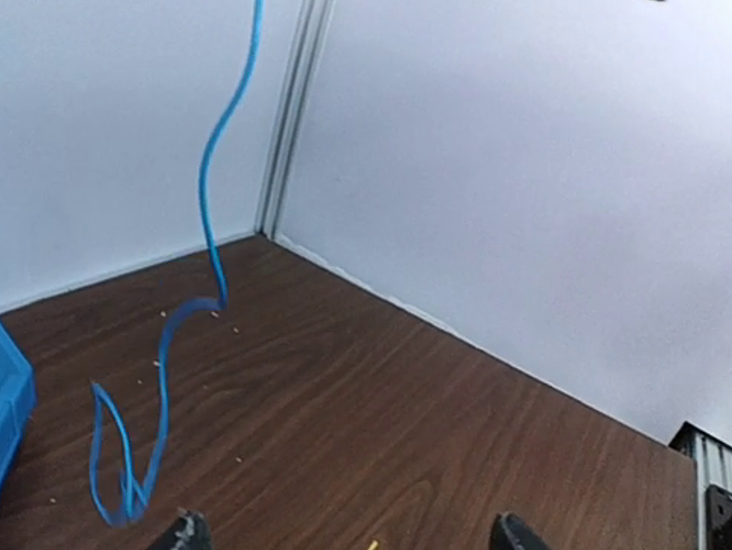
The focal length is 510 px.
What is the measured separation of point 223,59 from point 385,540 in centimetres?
58.0

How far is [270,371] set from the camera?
1.603 ft

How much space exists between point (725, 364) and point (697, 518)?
20.8 centimetres

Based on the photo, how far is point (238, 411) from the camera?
428 millimetres

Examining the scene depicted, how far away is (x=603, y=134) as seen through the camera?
1.816 feet

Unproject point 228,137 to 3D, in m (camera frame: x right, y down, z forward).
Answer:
(-0.191, -0.193, 0.677)

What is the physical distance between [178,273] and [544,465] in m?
0.478

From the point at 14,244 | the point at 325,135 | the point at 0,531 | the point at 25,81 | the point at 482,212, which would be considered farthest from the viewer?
the point at 325,135

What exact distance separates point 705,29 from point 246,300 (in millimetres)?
640

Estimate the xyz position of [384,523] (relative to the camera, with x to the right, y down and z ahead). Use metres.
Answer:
(0.015, 0.189, 0.359)

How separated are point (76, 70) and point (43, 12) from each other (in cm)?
7.5

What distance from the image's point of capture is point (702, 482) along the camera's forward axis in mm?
479

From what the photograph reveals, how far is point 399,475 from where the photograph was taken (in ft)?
1.346

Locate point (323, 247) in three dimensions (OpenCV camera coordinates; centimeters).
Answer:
(-6.6, -4.3, 79.4)

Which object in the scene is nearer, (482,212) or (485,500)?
(485,500)

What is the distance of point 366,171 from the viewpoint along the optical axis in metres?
0.727

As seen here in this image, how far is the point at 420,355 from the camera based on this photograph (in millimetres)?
589

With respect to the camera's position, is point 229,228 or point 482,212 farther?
point 229,228

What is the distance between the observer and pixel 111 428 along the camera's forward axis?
363 mm

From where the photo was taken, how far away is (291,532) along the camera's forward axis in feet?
1.081

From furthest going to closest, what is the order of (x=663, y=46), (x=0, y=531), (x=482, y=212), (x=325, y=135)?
(x=325, y=135)
(x=482, y=212)
(x=663, y=46)
(x=0, y=531)

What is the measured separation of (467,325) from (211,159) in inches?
16.63

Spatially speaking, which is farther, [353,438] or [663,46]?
[663,46]
